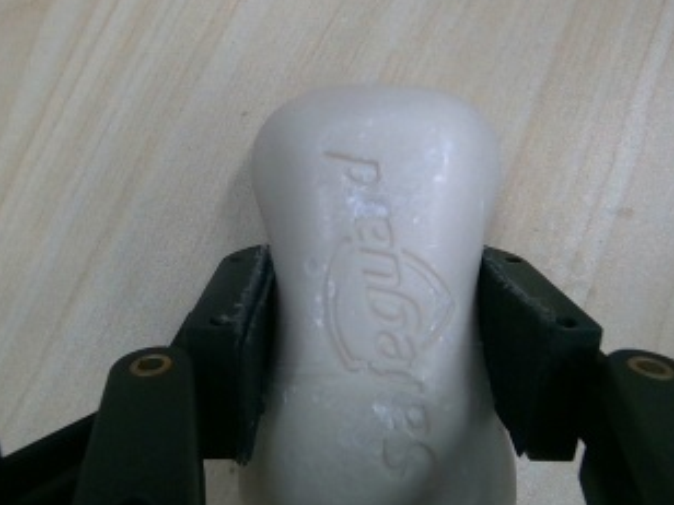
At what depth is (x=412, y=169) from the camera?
0.082m

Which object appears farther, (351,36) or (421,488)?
(351,36)

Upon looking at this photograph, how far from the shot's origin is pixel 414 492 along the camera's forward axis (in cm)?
7.0

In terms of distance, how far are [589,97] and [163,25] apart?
0.372 feet

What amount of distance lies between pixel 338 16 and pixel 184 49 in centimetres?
4.2

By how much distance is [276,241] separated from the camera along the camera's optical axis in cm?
8.7

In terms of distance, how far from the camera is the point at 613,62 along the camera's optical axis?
4.87 inches

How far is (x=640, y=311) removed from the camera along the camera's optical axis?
0.113 m

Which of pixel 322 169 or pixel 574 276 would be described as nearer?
pixel 322 169

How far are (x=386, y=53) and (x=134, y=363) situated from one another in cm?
9.9

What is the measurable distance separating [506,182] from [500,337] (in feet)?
0.168

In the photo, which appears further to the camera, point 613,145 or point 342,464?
point 613,145

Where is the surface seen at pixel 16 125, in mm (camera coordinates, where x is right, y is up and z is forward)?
(-84, 33, 122)

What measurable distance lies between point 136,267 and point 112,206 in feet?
0.056

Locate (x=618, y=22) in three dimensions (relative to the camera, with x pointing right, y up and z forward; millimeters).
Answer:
(74, 61, 126)

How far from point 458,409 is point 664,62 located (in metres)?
0.110

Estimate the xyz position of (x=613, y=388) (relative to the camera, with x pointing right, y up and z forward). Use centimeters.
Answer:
(3.7, -1.8, 6.3)

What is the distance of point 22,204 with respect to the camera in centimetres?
11.8

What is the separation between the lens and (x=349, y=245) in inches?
3.12

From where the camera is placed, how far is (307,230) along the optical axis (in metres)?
0.081

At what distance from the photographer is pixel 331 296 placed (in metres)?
0.077
